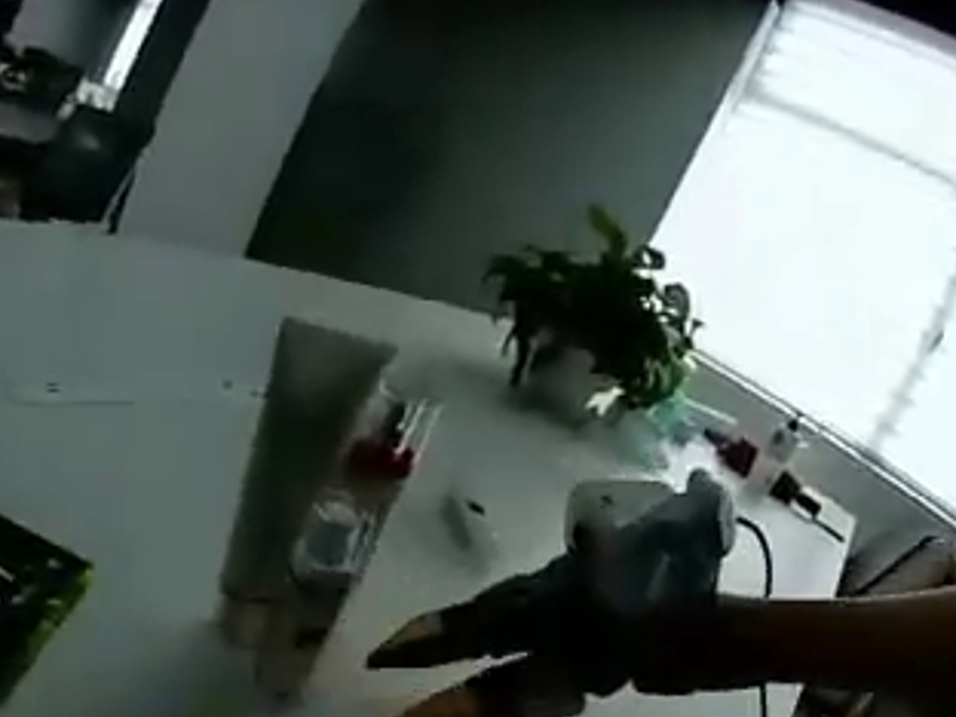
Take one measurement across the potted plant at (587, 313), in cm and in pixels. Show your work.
True size ≈ 32.8 cm
Edge pixels: (554, 248), (637, 409)
Apparent size = √((637 − 554)² + (409 − 248)²) = 181 px
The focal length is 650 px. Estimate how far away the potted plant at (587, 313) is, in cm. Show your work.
Distance = focal length × true size / apparent size = 650 × 32.8 / 181 = 117.8 cm
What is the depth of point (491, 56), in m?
2.906
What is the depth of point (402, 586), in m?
0.461
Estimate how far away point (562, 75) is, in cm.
271.0
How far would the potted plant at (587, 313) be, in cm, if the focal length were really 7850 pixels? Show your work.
Distance = focal length × true size / apparent size = 7850 × 32.8 / 181 = 1422.5 cm
